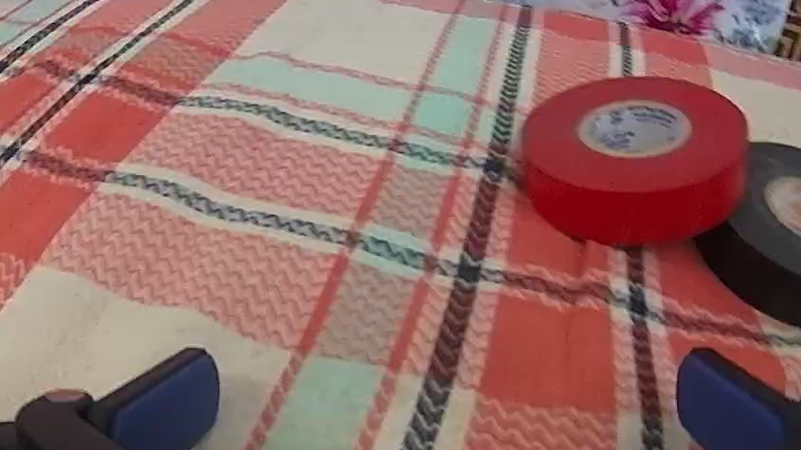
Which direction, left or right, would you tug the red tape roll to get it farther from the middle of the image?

Right

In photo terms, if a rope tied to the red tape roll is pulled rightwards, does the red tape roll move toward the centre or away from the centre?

Away from the centre

